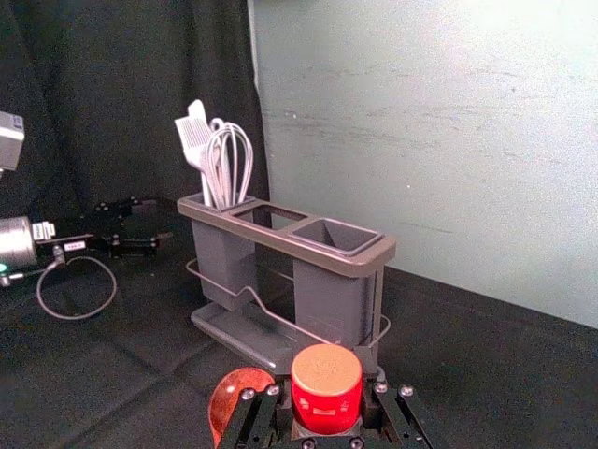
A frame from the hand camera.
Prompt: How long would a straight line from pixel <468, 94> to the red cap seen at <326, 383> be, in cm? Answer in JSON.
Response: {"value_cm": 71.4}

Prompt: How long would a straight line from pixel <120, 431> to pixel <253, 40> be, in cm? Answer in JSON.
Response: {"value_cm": 90.1}

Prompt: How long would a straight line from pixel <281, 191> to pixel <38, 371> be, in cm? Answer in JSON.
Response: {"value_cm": 76.4}

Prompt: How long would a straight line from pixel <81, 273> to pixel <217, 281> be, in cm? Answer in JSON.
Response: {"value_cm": 30.2}

